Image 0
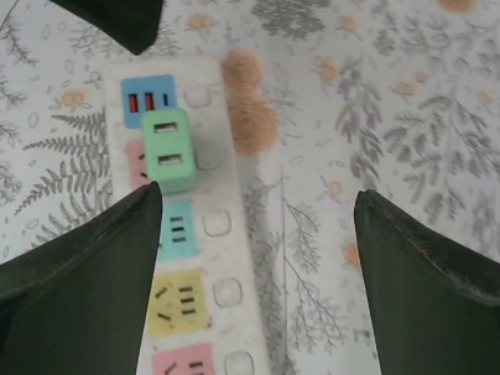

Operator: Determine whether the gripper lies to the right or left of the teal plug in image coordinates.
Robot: right
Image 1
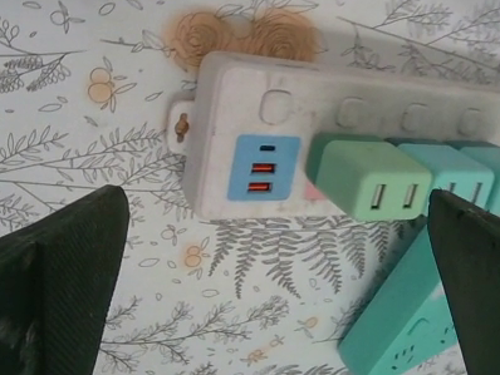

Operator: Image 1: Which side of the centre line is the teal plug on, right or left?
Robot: right
